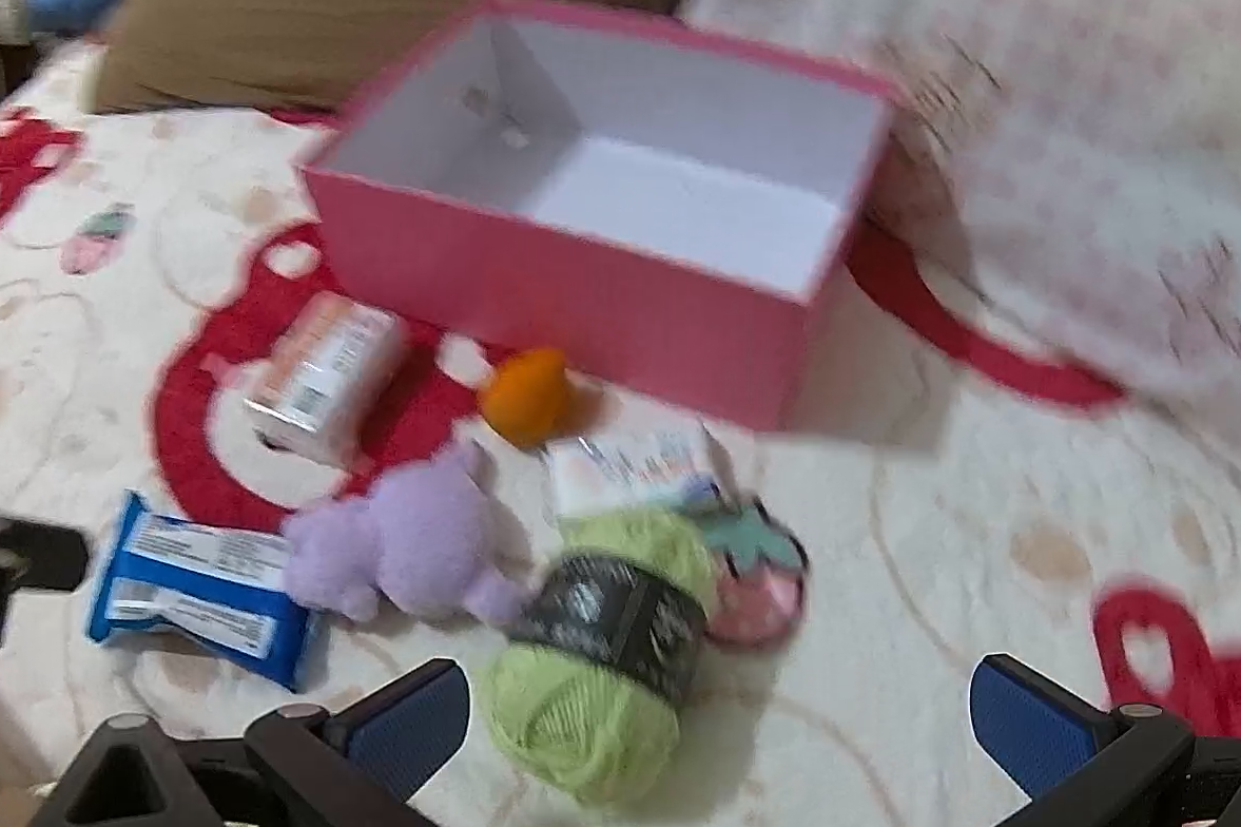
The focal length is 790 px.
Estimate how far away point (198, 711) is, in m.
0.30
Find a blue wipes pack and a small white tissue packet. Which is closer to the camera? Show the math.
Blue wipes pack: at (201, 582), depth: about 31.7 cm
Small white tissue packet: at (670, 467), depth: about 38.0 cm
Depths: 31.7 < 38.0
Closer: blue wipes pack
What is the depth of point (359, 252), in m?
0.40
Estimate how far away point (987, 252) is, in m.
0.46
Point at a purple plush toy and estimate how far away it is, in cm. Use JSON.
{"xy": [412, 544], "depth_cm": 33.2}
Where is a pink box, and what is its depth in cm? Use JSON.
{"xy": [628, 192], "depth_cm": 50.0}
